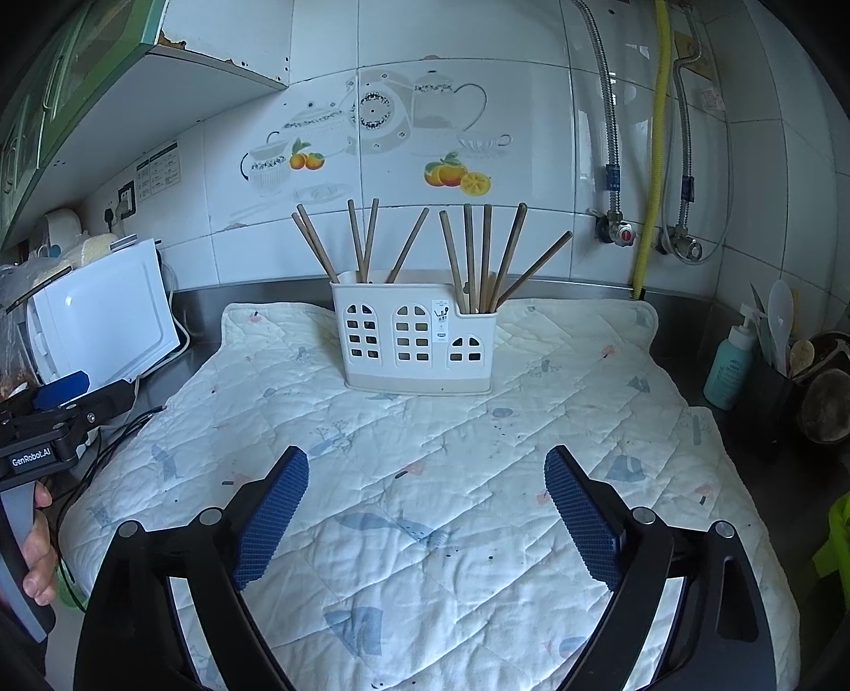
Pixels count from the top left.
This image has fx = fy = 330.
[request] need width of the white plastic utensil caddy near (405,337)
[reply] 7.4 inches.
